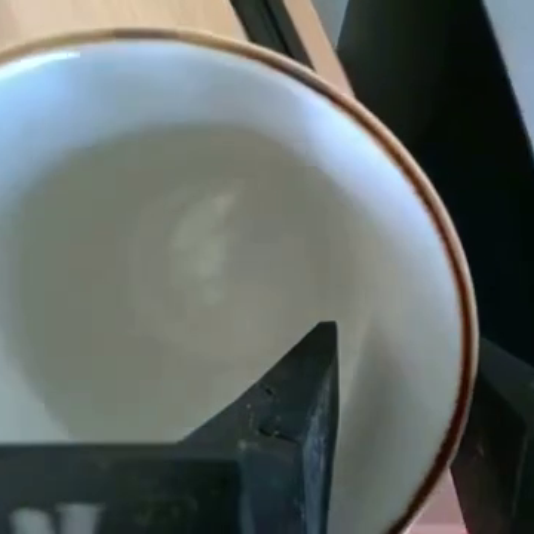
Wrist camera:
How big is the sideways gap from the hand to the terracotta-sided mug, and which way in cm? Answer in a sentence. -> The lateral move that lines the hand up with the terracotta-sided mug is 6.7 cm to the left.
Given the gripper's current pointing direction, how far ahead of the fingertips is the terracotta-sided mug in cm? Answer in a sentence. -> Along the gripper's pointing direction, the terracotta-sided mug lies ahead of the fingertips by 1.9 cm.
